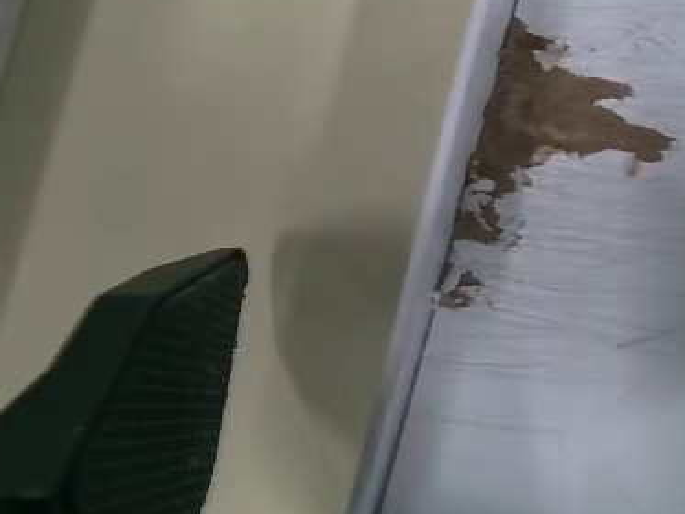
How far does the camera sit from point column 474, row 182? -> 10.6 cm
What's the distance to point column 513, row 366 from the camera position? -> 10.6 cm
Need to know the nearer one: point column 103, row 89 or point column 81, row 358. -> point column 81, row 358
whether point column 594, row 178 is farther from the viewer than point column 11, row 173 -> no
